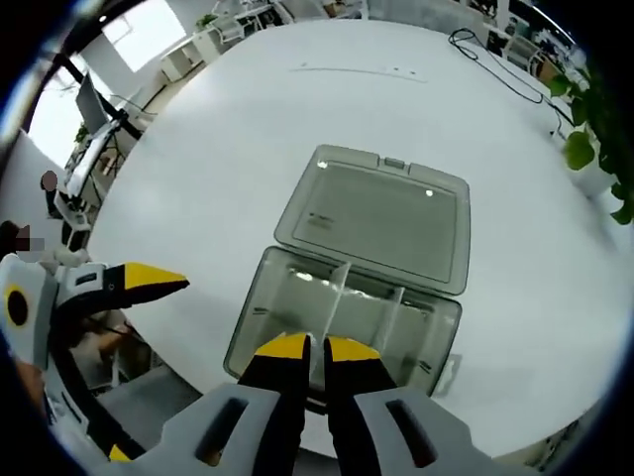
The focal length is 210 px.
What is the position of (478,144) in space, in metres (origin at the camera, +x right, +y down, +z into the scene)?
(0.230, -0.139, 0.208)

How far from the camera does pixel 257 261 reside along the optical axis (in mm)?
211

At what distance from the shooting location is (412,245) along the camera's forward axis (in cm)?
16.3

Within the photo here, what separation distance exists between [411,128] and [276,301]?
27.0 cm

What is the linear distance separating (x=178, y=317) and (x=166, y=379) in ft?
0.304

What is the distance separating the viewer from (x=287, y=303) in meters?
0.190

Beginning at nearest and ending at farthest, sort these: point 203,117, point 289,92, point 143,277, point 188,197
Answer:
point 143,277 < point 188,197 < point 289,92 < point 203,117

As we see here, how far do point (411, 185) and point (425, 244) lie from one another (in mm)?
60

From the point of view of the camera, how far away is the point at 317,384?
16.0 cm

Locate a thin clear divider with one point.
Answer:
(332, 297)

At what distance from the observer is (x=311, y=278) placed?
19.4 cm

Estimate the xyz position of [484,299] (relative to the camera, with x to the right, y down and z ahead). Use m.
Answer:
(0.169, 0.058, 0.155)

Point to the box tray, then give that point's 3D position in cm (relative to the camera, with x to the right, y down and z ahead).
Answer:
[260, 315], at (-5.2, 6.7, 17.7)

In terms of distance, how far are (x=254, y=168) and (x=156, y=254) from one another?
0.643 feet

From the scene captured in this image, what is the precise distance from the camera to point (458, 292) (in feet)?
0.431

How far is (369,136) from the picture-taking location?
237 millimetres

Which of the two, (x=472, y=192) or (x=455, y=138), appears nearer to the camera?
(x=472, y=192)

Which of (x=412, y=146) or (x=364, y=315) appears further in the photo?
(x=412, y=146)

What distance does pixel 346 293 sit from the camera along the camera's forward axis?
0.185 m
